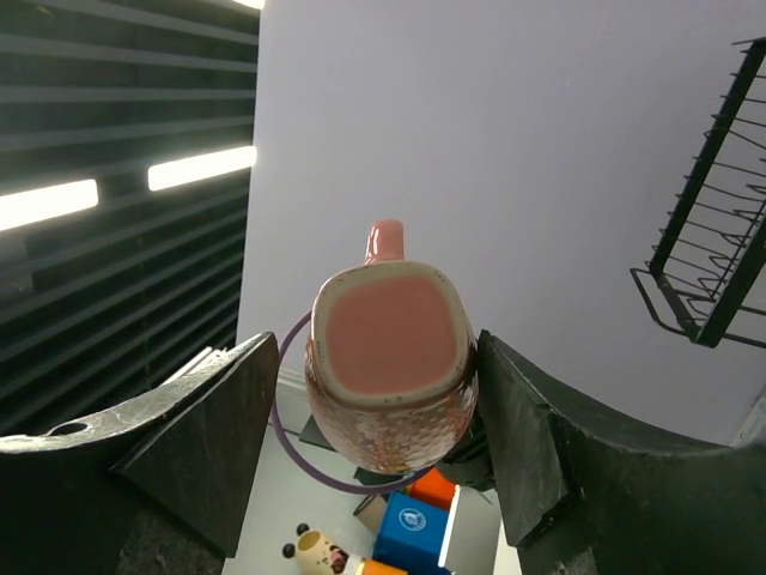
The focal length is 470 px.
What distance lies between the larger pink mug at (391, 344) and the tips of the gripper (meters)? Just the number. 0.019
